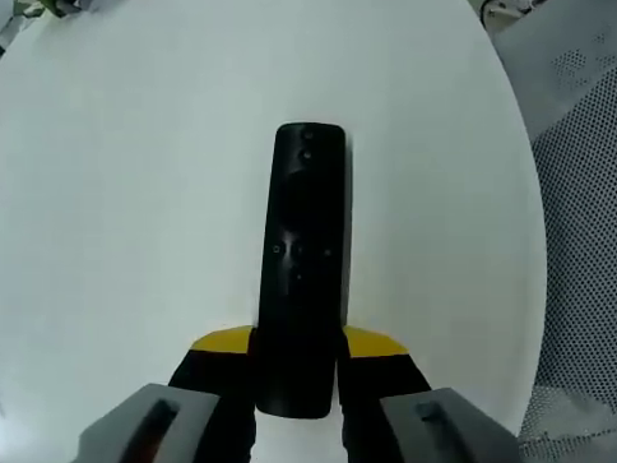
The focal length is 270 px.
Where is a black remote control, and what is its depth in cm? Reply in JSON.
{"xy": [296, 337], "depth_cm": 10.5}
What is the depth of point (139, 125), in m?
0.171
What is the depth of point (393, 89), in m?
0.166
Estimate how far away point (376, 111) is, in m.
0.162
